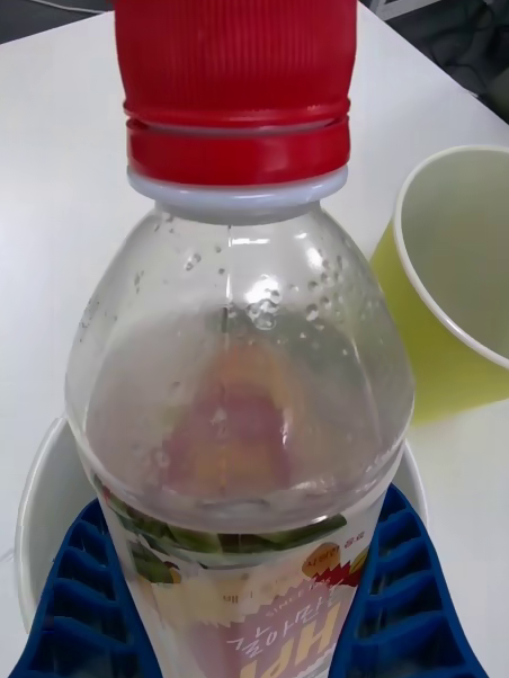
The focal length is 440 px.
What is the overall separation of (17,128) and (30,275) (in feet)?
0.695

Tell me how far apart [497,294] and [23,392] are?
47.6 cm

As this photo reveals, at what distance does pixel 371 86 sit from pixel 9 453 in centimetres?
72.4

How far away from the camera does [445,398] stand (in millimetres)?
363

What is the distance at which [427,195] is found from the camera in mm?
378

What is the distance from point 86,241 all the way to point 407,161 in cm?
46.7

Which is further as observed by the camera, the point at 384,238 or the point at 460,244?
the point at 460,244

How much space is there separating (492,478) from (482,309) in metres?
0.193

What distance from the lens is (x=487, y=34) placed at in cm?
223.2

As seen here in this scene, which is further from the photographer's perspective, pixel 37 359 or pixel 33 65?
pixel 33 65

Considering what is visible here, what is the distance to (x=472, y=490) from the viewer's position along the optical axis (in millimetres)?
482

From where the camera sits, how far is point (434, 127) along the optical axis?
2.270ft

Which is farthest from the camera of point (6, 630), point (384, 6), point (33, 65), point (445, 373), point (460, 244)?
point (384, 6)

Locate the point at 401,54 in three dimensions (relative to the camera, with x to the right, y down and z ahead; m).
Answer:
(0.248, -0.481, 0.753)

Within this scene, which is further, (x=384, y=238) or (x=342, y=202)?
(x=342, y=202)

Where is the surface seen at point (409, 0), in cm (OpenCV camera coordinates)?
(76.5, -167.3, 221.0)

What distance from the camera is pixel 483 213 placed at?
1.314ft

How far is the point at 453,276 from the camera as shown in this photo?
1.511 feet

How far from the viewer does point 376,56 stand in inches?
29.24

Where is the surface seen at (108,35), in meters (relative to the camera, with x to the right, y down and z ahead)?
(-0.210, -0.437, 0.638)

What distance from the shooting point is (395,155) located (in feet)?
2.147

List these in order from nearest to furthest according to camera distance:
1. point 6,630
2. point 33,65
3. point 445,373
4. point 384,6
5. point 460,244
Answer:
point 445,373 → point 6,630 → point 460,244 → point 33,65 → point 384,6

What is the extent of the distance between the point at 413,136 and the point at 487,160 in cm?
35.3
